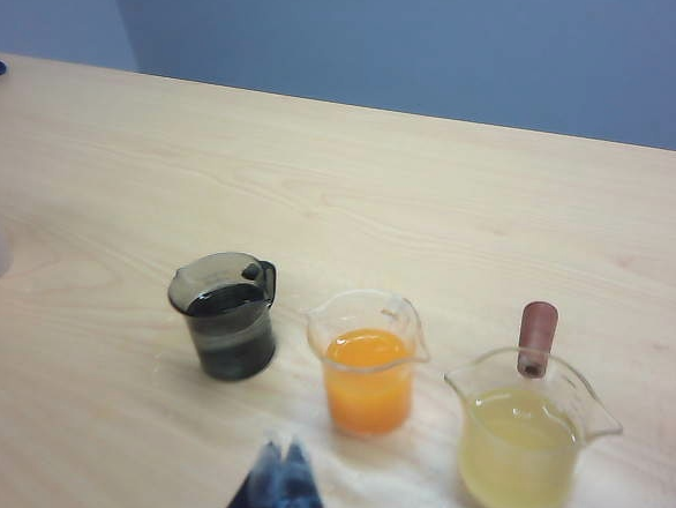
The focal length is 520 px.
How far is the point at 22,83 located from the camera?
0.833 m

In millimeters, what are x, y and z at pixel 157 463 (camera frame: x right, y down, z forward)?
(-100, 116, 292)

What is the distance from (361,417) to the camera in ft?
0.941

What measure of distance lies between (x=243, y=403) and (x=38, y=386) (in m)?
0.140

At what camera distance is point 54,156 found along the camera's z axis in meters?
0.615

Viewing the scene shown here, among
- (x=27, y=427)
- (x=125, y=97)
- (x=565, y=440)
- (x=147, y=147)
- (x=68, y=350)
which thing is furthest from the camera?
(x=125, y=97)

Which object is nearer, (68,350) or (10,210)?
(68,350)

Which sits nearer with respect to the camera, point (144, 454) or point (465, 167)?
point (144, 454)

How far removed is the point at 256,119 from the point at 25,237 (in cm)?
29.4

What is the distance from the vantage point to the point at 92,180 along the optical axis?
561 millimetres

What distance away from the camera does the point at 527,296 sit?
373 millimetres

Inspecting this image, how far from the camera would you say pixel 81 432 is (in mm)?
312

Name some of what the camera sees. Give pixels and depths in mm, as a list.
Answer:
- coconut rum (231, 335): 309 mm

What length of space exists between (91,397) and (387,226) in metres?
0.258

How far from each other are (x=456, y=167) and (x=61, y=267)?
37.2 cm

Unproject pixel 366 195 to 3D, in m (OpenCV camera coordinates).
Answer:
(0.027, -0.055, 0.494)

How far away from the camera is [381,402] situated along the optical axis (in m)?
0.280

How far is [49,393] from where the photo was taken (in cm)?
33.7
